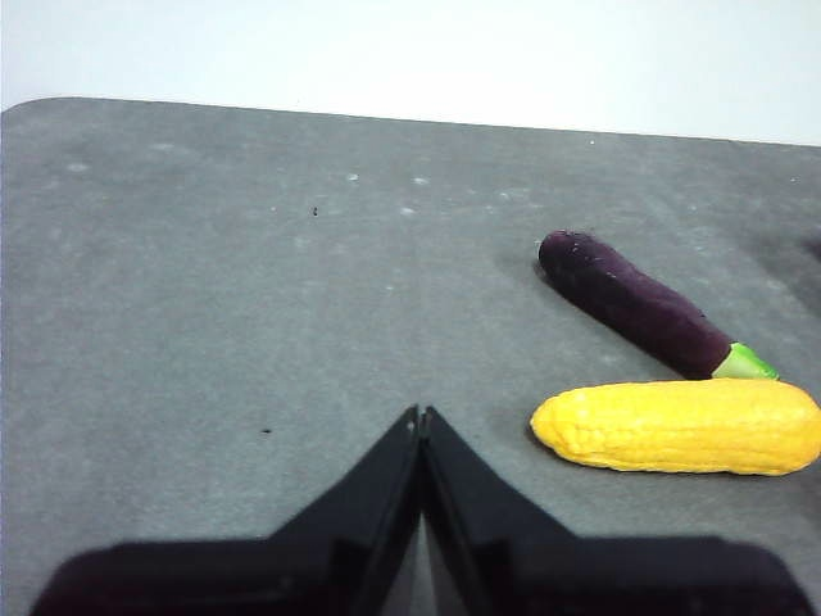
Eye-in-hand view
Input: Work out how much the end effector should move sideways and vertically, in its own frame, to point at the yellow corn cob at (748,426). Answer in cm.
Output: Right: 14.2 cm / down: 6.5 cm.
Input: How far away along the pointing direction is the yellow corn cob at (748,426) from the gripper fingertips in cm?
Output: About 10.5 cm.
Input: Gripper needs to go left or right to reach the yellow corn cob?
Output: Right.
